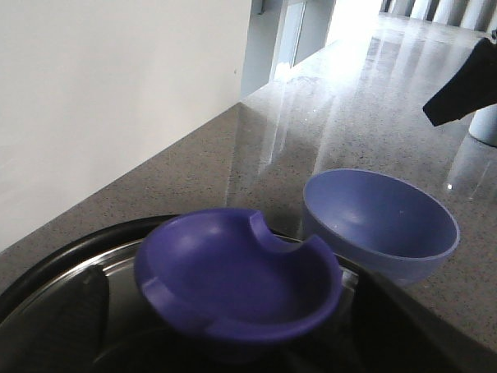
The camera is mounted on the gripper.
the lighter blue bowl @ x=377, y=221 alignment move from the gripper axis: right by 16.2 cm / down by 12.8 cm
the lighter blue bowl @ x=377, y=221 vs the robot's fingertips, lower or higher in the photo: higher
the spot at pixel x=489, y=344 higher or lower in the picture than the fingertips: lower
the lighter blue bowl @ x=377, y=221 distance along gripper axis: 30.6 cm
